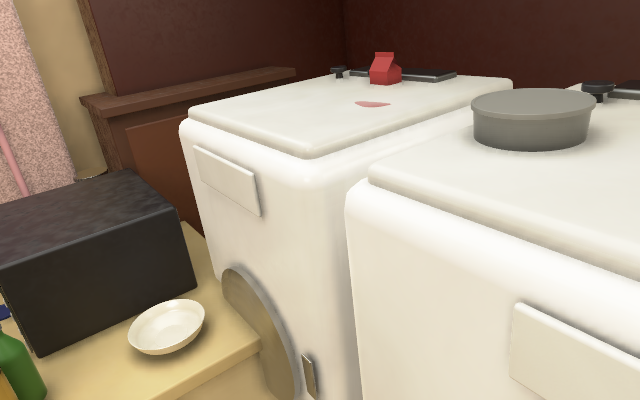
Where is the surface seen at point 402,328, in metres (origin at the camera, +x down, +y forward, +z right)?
(0.206, 0.689, 0.132)

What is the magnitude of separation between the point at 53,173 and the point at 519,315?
2022 mm

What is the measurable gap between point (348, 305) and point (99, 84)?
179.3 centimetres

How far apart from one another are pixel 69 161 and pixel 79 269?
891 mm

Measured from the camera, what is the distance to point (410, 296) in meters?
0.64

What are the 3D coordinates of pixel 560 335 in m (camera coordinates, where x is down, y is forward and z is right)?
(0.137, 0.435, 0.243)

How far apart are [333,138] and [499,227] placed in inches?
16.67

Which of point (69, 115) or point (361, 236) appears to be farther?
point (69, 115)

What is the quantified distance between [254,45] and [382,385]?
1866mm

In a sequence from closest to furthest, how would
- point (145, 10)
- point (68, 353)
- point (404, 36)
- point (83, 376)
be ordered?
point (83, 376), point (68, 353), point (145, 10), point (404, 36)

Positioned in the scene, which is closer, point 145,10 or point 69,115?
point 145,10

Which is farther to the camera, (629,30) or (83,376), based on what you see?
(629,30)

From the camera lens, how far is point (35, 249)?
1206mm

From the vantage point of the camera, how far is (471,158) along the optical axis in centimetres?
66.1

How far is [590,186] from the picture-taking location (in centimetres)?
53.0

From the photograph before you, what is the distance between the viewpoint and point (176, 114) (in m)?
1.88

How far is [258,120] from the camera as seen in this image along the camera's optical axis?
41.52 inches

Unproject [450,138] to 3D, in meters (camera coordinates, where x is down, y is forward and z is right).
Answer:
(-0.109, 0.760, 0.230)

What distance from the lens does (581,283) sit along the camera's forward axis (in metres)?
0.43

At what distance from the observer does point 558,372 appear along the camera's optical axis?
45.3 centimetres

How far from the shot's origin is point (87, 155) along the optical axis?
84.66 inches

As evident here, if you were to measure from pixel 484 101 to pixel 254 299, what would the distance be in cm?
77.5

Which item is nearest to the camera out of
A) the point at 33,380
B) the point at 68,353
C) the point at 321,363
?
the point at 321,363
